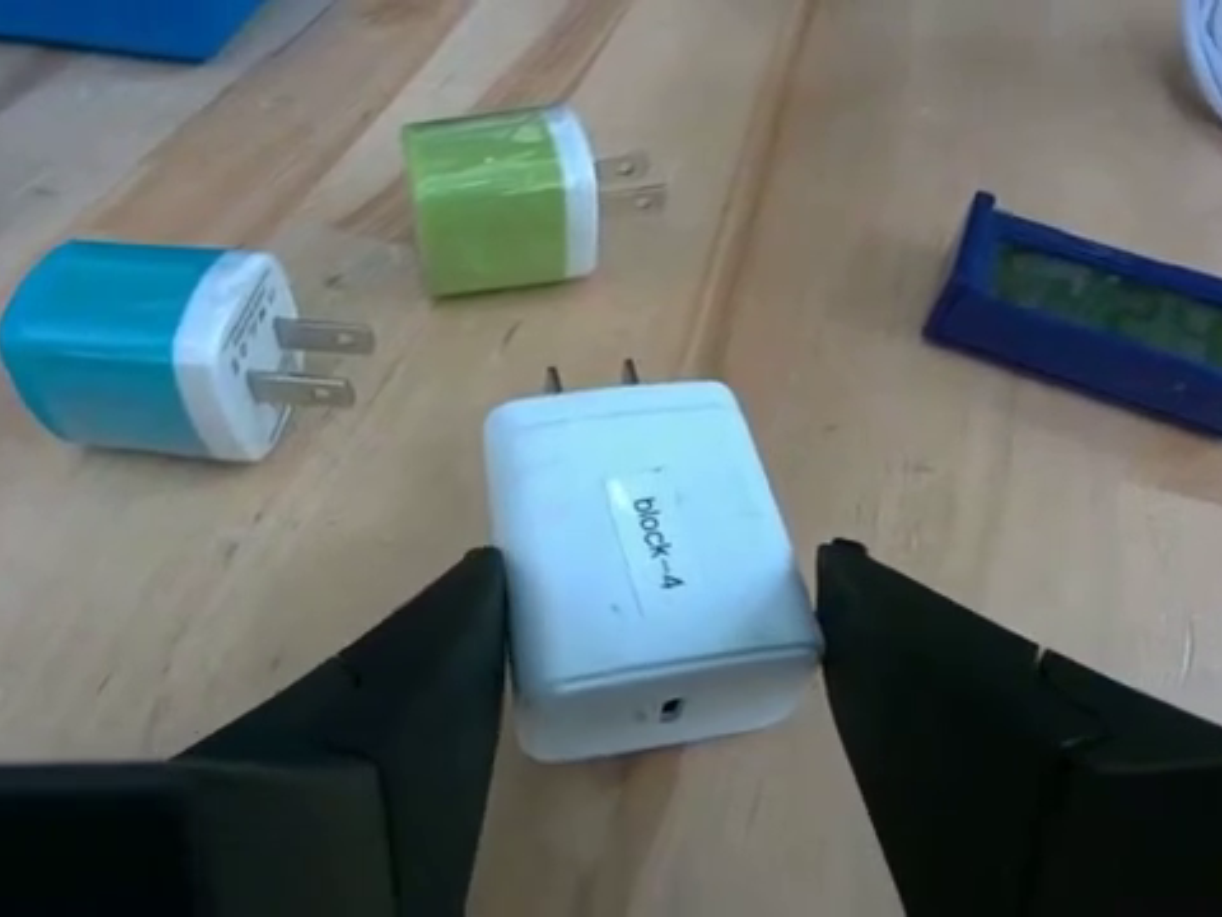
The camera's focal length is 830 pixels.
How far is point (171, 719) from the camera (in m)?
0.116
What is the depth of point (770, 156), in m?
0.210
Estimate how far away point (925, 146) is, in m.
0.217
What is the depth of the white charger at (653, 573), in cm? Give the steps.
Physical size ≈ 4.9 cm
Edges: (630, 385), (674, 744)
Size in pixels = √((674 − 630)² + (744 − 385)²) = 362 px
Distance from the camera = focal length × physical size / size in pixels = 830 × 4.9 / 362 = 11.2 cm
